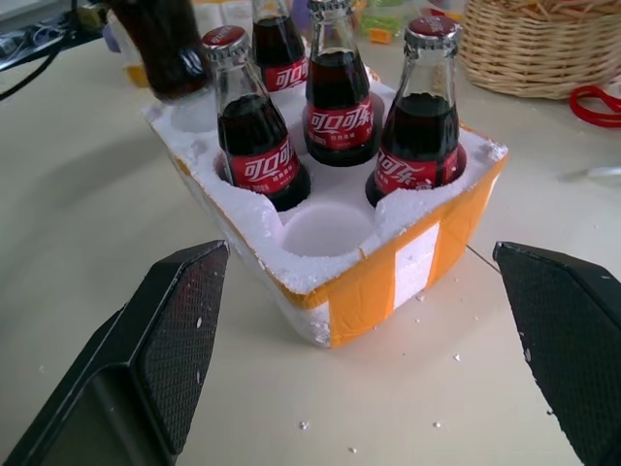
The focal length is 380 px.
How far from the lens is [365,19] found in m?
0.546

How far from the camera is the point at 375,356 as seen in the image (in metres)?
0.268

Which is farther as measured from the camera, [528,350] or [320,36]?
[320,36]

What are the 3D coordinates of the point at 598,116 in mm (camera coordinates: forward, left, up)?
(412, -316, 125)

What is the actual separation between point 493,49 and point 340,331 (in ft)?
1.259

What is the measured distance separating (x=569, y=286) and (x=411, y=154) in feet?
0.534

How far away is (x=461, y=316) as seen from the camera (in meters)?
0.281

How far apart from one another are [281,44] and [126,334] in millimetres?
312

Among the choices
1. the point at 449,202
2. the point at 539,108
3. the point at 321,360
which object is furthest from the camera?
the point at 539,108

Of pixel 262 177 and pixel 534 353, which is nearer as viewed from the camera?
pixel 534 353

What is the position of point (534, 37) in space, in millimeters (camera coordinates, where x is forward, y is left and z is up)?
(403, -241, 207)

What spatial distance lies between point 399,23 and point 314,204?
0.393m

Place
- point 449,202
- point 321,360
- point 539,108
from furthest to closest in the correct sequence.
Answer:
point 539,108 → point 321,360 → point 449,202

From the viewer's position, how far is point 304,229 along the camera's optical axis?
0.831ft

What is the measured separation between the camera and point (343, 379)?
0.260 metres

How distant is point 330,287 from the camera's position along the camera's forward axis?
0.196m

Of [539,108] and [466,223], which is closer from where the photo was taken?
[466,223]

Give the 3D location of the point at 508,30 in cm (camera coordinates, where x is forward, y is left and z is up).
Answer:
(41.2, -21.9, 21.9)

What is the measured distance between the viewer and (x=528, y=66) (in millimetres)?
426

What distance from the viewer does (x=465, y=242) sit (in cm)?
28.3

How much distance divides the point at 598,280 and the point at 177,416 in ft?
0.263

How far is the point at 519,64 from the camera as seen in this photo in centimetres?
42.9

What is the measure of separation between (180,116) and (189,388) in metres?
0.282
